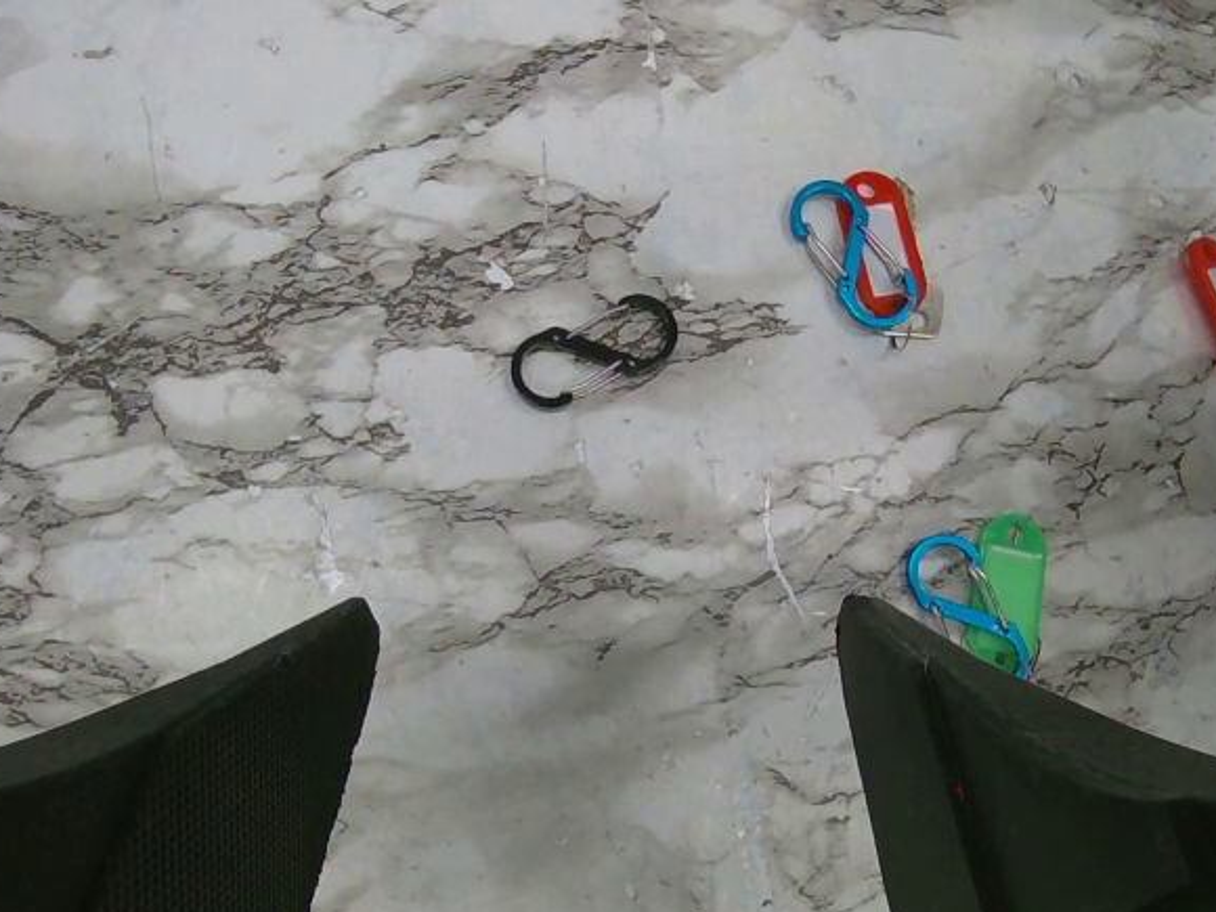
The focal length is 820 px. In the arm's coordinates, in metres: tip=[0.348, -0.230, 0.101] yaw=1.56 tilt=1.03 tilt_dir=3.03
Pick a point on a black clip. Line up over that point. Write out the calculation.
Black clip: pixel (594, 351)
Going straight down, the gripper lands at: (571, 623)
Error right in the image ≈ 0.005 m
Error up in the image ≈ 0.078 m
Image right, in the arm's axes = (cos(yaw), sin(yaw)) = (cos(1.56), sin(1.56)) = (0.011, 1.000)
Image up, in the arm's axes = (-sin(yaw), cos(yaw)) = (-1.000, 0.011)
Move = error right × image right + error up × image up = 0.005 × (0.011, 1.000) + 0.078 × (-1.000, 0.011) = (-0.078, 0.006) m
Goal = tip + move = (0.348, -0.230) + (-0.078, 0.006) = (0.270, -0.224) m
Distance to move = √((-0.078)² + 0.006²) = 0.078 m
Lined up before the move (within 0.02 m)? 0.078 ≥ 0.02, so no
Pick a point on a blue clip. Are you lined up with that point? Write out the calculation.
Blue clip: pixel (988, 594)
Going straight down, the gripper lands at: (571, 623)
Error right in the image ≈ 0.127 m
Error up in the image ≈ 0.008 m
Image right, in the arm's axes = (cos(yaw), sin(yaw)) = (cos(1.56), sin(1.56)) = (0.011, 1.000)
Image up, in the arm's axes = (-sin(yaw), cos(yaw)) = (-1.000, 0.011)
Move = error right × image right + error up × image up = 0.127 × (0.011, 1.000) + 0.008 × (-1.000, 0.011) = (-0.007, 0.127) m
Goal = tip + move = (0.348, -0.230) + (-0.007, 0.127) = (0.341, -0.103) m
Distance to move = √((-0.007)² + 0.127²) = 0.127 m
Lined up (within 0.02 m)? 0.127 ≥ 0.02, so no
